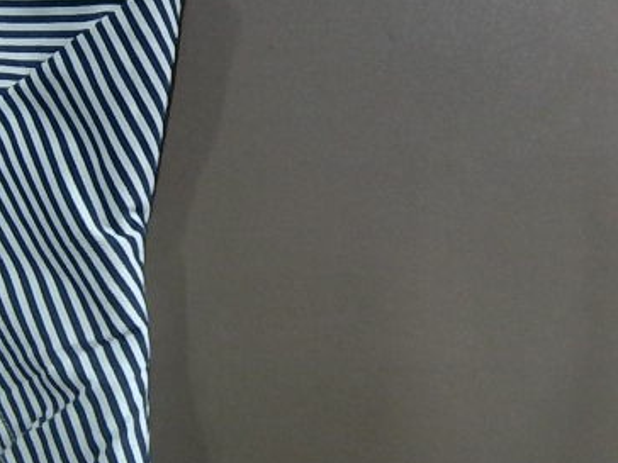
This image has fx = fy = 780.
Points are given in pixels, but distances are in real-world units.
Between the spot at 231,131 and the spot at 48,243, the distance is 3.3 inches.
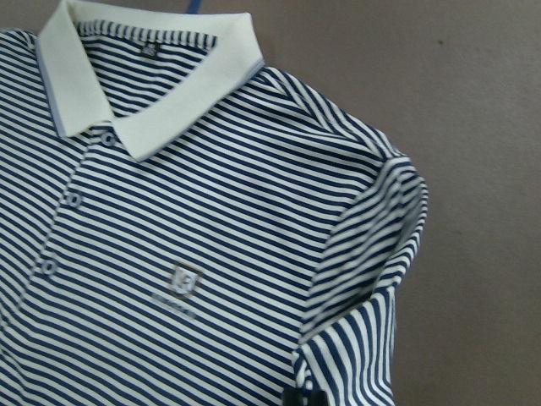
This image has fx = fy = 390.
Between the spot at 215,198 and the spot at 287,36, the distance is 5.1 inches.
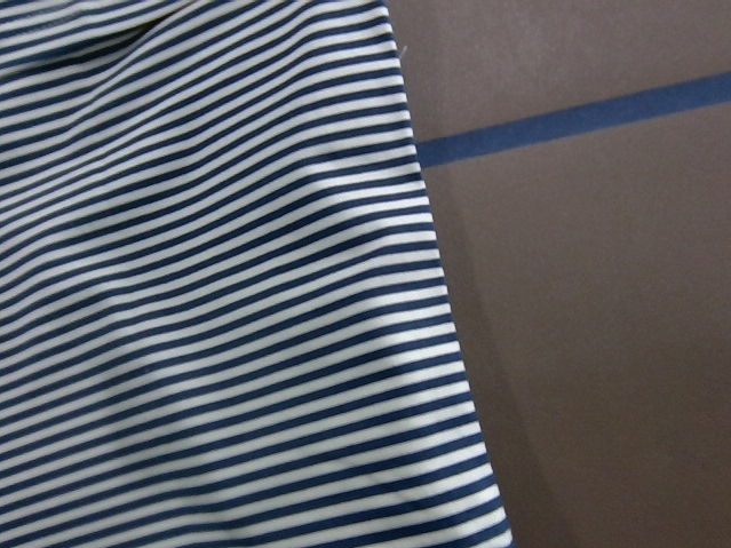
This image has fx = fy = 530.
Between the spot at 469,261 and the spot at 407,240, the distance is 0.9 inches.
